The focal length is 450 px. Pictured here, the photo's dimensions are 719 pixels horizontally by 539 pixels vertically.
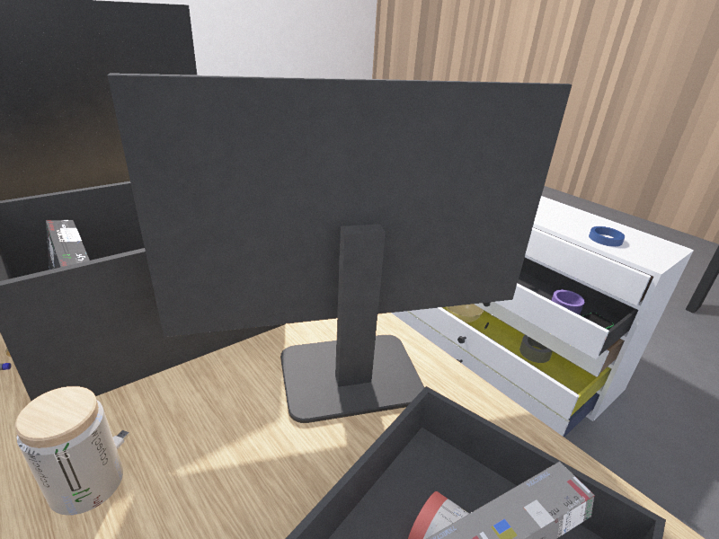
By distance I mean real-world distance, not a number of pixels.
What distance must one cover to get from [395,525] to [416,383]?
0.772 ft

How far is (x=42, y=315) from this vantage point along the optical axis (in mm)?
585

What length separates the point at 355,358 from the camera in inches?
27.19

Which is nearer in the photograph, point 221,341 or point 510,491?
point 510,491

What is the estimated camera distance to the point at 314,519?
1.521 ft

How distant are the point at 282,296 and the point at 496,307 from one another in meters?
1.14

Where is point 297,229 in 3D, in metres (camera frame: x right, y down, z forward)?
(-0.080, -0.052, 0.585)

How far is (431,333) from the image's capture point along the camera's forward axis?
176.1 centimetres

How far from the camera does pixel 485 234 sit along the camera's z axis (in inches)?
26.15

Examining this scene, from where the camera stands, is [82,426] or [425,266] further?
[425,266]

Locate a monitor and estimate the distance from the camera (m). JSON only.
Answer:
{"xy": [320, 205], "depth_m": 0.575}

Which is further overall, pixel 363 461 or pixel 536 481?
pixel 363 461

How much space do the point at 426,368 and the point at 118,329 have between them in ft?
1.61

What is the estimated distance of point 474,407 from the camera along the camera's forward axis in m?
0.70

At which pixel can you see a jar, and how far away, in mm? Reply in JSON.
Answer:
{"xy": [69, 449], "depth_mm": 475}

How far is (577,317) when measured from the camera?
127.0cm

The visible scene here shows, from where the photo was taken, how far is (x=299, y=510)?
1.792 feet

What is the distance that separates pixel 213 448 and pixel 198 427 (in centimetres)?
4.7

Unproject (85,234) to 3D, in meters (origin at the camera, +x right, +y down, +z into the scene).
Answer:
(-0.516, -0.065, 0.843)
